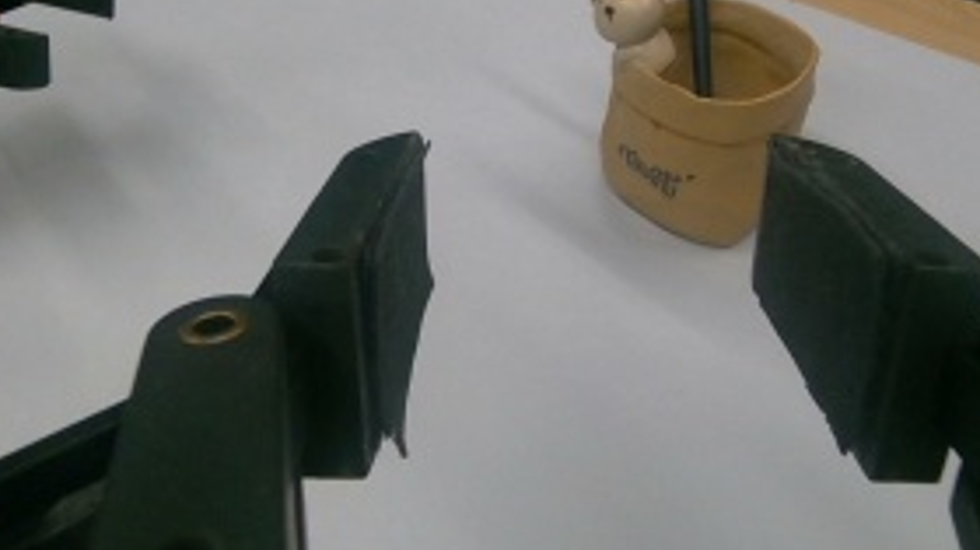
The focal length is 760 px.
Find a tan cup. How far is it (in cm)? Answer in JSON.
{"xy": [684, 138], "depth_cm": 28.5}
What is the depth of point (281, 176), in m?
0.38
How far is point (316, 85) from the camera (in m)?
0.43
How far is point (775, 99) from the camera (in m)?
0.27
